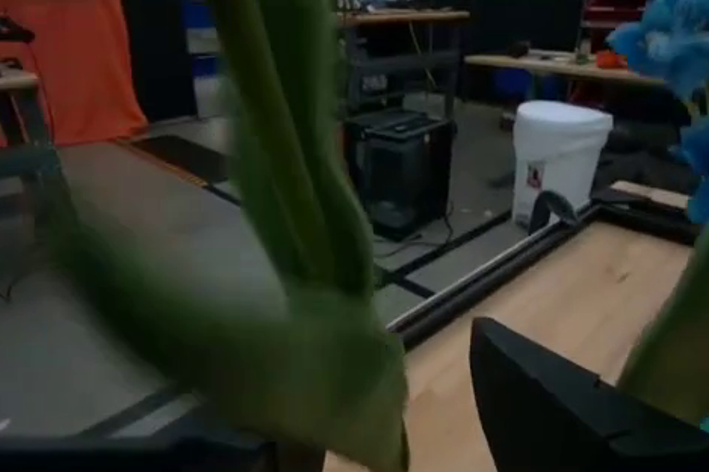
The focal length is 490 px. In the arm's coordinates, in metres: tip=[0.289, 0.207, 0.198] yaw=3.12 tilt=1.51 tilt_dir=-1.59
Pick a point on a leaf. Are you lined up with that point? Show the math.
Leaf: pixel (691, 374)
Spot straight below the gripper: below the image
Error right in the image: about 0.046 m
Error up in the image: about -0.025 m (measured parallel to the ground, though from here the point appears above the landing spot)
Image right, in the arm's axes = (cos(yaw), sin(yaw)) = (cos(3.12), sin(3.12)) = (-1.000, 0.022)
Image up, in the arm's axes = (-sin(yaw), cos(yaw)) = (-0.022, -1.000)
Move = error right * image right + error up * image up = 0.046 * (-1.000, 0.022) + (-0.025) * (-0.022, -1.000) = (-0.045, 0.026) m
New position = tip + move = (0.289, 0.207) + (-0.045, 0.026) = (0.244, 0.233) m
Length of the move = sqrt((-0.045)^2 + 0.026^2) = 0.052 m
Lined up (within 0.02 m)? 0.052 >= 0.02, so no
